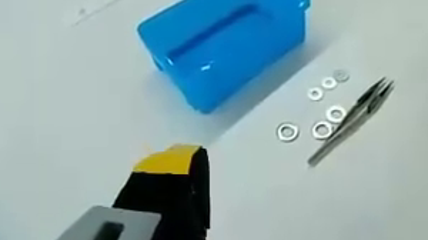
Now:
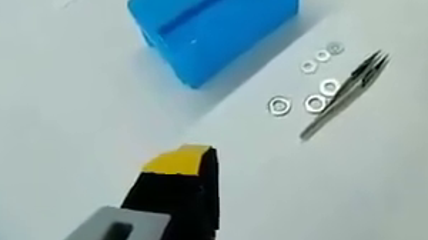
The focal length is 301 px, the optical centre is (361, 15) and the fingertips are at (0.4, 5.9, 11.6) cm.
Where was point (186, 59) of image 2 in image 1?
[196, 84]
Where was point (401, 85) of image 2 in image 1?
[406, 111]
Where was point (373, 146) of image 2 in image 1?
[378, 171]
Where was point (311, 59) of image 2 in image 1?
[318, 86]
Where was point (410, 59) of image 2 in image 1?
[414, 85]
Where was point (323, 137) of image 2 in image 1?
[330, 162]
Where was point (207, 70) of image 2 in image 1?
[217, 96]
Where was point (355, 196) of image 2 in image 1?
[361, 218]
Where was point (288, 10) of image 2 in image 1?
[295, 38]
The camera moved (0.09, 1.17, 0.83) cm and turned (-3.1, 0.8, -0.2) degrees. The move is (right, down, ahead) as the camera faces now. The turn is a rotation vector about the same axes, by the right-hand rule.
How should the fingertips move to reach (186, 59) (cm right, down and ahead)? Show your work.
Match in image 1: (196, 84)
Lens distortion: too large to triangulate
Depth by eye ~ 21.6 cm
Right of the camera ~ -14.5 cm
Down from the camera ~ 3.6 cm
From the fingertips = (right, down, depth) - fingertips = (-14.5, 3.6, 21.6) - (0.4, 5.9, 11.6) = (-14.9, -2.3, 10.0) cm
Between the fingers? no
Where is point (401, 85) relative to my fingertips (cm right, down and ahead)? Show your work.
Match in image 1: (406, 111)
Lens distortion: small
Without the rotation = (406, 111) rotated by (3.1, -0.8, 0.2) degrees = (401, 93)
Parallax in y = 93 - 85 = 8 px, too small to triangulate
Depth by eye ~ 27.2 cm
Right of the camera = (x - centre x) * depth / focal length = (401 - 361) * 27.2 / 301 = 3.6 cm
Down from the camera = (y - centre y) * depth / focal length = (85 - 15) * 27.2 / 301 = 6.3 cm
From the fingertips = (right, down, depth) - fingertips = (3.6, 6.3, 27.2) - (0.4, 5.9, 11.6) = (3.2, 0.4, 15.6) cm
Between the fingers? no
